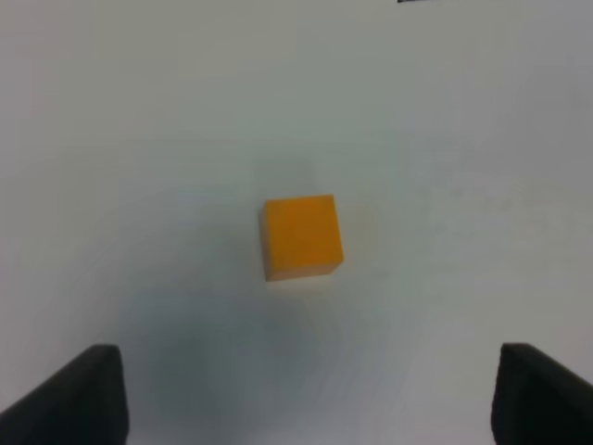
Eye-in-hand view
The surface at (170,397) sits 0.316 metres from the camera.
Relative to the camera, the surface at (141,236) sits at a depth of 0.336 metres.
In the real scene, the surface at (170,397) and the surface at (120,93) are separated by 0.189 metres, point to point.
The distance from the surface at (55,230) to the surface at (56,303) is 0.043 metres.
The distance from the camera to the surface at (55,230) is 0.330 metres.
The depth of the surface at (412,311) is 0.347 metres.
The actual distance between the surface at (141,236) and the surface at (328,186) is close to 0.120 metres.
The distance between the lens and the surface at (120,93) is 0.358 metres.
